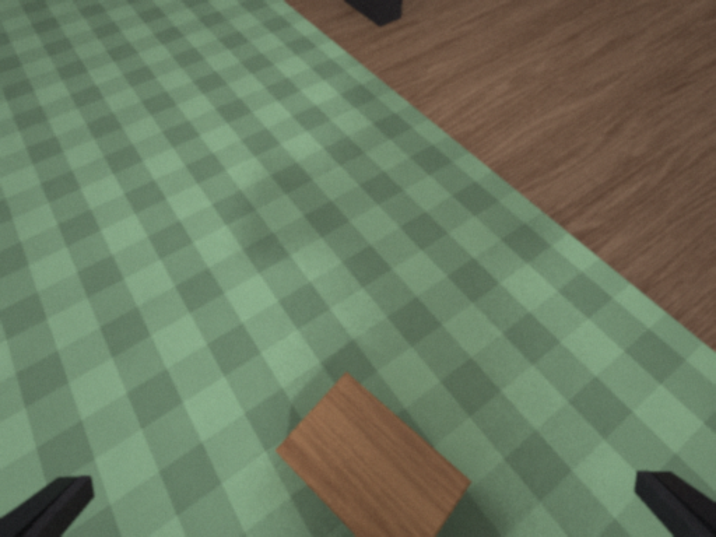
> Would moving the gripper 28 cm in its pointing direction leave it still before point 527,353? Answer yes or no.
no
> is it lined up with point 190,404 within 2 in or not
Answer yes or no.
no
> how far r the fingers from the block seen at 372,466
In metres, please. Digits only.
0.08
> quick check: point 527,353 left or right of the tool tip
right
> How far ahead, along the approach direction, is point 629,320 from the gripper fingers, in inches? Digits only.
5
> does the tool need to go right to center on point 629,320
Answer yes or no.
yes
